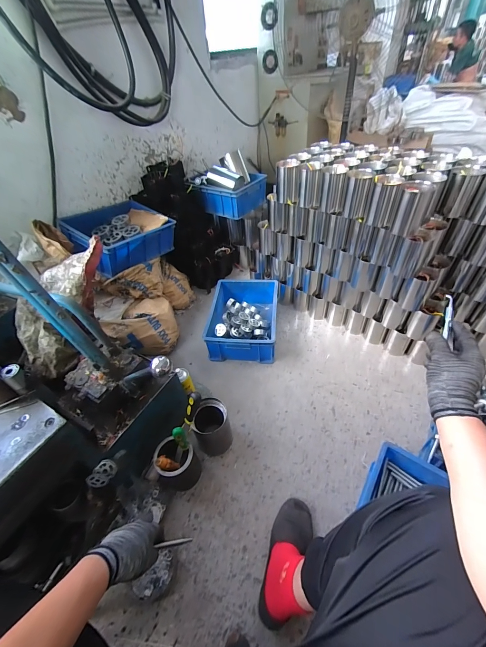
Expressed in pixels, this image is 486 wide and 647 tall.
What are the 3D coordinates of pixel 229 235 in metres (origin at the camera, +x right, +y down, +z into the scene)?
(-0.077, -0.495, 1.583)

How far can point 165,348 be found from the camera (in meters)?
1.22

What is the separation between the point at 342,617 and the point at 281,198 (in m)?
1.15

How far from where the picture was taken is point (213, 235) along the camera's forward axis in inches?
60.99

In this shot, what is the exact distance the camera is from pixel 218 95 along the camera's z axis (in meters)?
1.63

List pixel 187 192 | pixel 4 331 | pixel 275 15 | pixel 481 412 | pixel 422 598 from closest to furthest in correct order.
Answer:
1. pixel 422 598
2. pixel 481 412
3. pixel 4 331
4. pixel 187 192
5. pixel 275 15

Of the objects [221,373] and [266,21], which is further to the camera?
[266,21]

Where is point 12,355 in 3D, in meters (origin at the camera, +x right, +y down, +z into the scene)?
(-0.772, 0.106, 0.940)

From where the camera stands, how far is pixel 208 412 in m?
1.04

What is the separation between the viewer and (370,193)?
884 millimetres

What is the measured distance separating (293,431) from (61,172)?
4.295ft

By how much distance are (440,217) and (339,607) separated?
1.07 meters

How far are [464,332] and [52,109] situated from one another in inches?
55.83

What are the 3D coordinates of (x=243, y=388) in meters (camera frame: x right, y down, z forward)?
(0.001, 0.257, 1.103)

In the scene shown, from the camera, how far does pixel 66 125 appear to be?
1.06 m

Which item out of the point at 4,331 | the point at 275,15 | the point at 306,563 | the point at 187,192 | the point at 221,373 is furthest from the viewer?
the point at 275,15

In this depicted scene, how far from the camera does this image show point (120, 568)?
44.5 cm

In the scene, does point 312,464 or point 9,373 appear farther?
point 312,464

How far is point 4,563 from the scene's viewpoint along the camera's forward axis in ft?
2.05

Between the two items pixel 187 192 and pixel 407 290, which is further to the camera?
pixel 187 192

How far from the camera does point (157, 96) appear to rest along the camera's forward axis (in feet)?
4.27

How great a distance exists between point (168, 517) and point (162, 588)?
6.02 inches

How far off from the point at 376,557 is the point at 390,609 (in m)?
0.05
